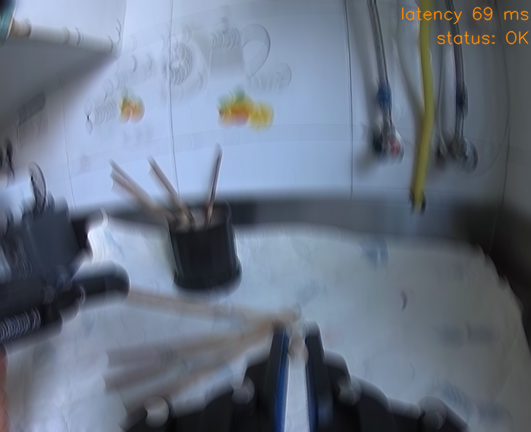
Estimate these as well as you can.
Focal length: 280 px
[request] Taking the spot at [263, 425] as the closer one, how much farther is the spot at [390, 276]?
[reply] 0.328 metres
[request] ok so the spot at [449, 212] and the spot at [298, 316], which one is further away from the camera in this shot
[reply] the spot at [449, 212]
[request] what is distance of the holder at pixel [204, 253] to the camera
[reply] 0.384 metres
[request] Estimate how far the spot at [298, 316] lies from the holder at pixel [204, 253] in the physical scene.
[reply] 0.157 metres
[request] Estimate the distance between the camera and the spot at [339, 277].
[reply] 0.408 metres
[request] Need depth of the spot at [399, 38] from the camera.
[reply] 0.379 metres
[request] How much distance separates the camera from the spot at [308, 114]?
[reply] 0.455 metres
